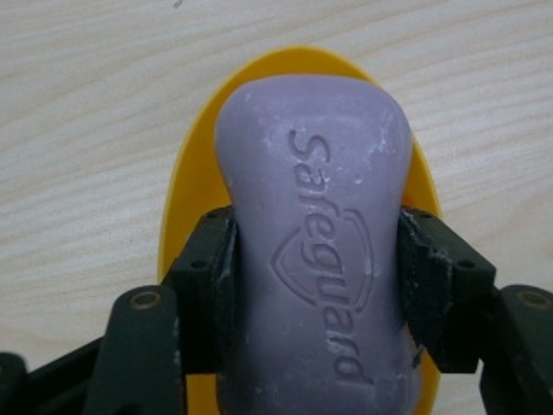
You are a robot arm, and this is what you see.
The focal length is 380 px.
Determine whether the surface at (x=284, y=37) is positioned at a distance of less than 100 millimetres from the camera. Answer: No.
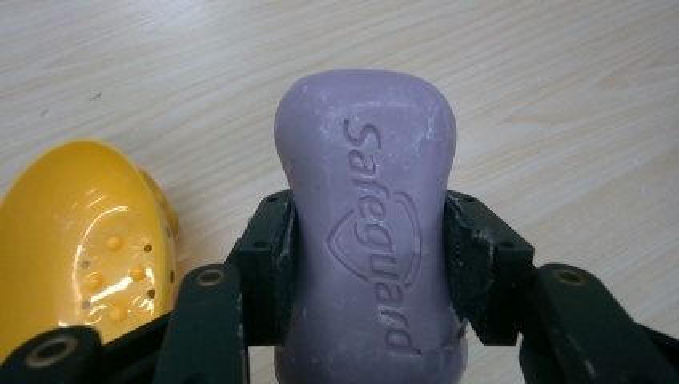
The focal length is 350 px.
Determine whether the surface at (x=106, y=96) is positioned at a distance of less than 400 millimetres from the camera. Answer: Yes.
